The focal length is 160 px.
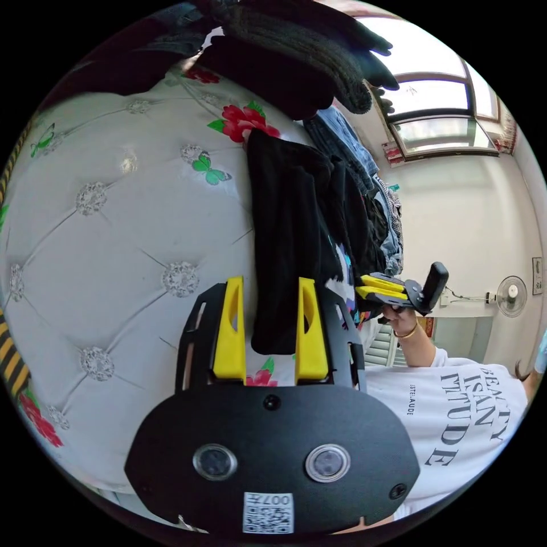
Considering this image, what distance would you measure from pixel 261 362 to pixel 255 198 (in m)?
0.202

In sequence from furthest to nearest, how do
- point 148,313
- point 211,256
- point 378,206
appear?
point 378,206 → point 211,256 → point 148,313

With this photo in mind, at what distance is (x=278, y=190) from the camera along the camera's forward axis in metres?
0.189

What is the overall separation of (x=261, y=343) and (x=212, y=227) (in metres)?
0.132

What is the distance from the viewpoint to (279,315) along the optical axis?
170mm

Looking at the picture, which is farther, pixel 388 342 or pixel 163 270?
pixel 388 342

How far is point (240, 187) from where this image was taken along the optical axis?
17.8 centimetres

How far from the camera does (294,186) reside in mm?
184

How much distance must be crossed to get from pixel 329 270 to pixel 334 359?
0.160 metres

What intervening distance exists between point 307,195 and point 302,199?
0.039ft

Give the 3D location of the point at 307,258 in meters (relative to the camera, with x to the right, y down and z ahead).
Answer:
(0.036, -0.021, 0.175)

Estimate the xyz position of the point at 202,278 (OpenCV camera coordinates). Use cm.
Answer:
(-6.9, 0.1, 14.4)

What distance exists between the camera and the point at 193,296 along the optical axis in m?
0.136

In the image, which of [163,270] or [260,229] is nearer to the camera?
[163,270]

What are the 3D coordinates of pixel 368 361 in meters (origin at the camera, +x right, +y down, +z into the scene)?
(1.243, 1.105, 1.730)

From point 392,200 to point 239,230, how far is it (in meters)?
1.091

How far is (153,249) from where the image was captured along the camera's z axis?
11.2 cm

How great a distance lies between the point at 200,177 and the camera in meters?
0.141

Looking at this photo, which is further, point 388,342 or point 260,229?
point 388,342

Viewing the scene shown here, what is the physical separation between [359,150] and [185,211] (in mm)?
544

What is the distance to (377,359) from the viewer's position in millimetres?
1634

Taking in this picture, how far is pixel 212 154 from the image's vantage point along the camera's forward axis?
0.489 ft

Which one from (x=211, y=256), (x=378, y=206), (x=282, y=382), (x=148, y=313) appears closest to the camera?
(x=148, y=313)
